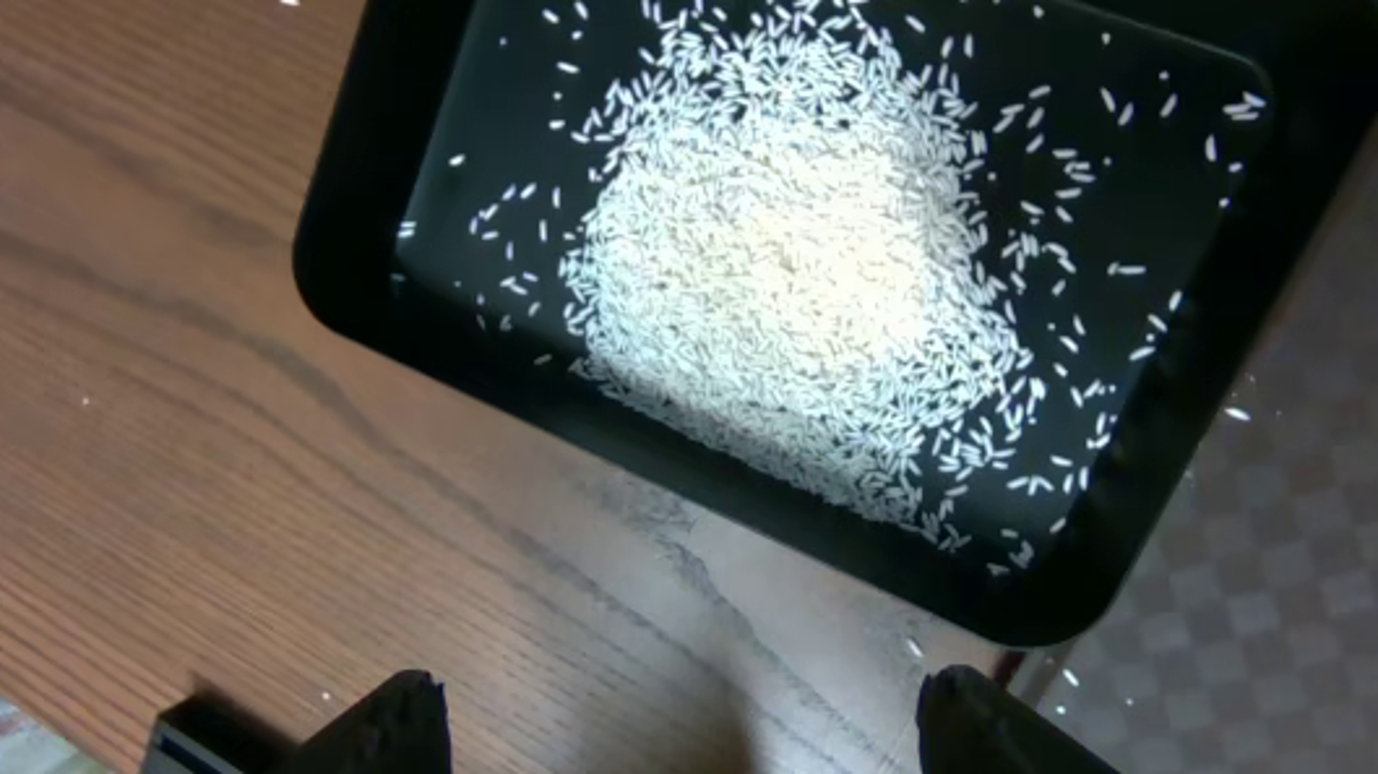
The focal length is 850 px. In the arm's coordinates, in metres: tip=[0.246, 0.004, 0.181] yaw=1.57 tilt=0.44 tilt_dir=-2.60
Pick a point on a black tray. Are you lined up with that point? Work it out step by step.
Black tray: at (1238, 22)
Where the gripper would land: (805, 471)
Gap right in the picture ≈ 0.115 m
Gap up in the picture ≈ 0.131 m
Picture right, in the arm's axes = (cos(yaw), sin(yaw)) = (cos(1.57), sin(1.57)) = (0.001, 1.000)
Picture up, in the arm's axes = (-sin(yaw), cos(yaw)) = (-1.000, 0.001)
Move = gap right × picture right + gap up × picture up = 0.115 × (0.001, 1.000) + 0.131 × (-1.000, 0.001) = (-0.131, 0.115) m
New position = tip + move = (0.246, 0.004) + (-0.131, 0.115) = (0.115, 0.119) m
Length of the move = √((-0.131)² + 0.115²) = 0.174 m
Lined up (within 0.02 m)? 0.174 ≥ 0.02, so no
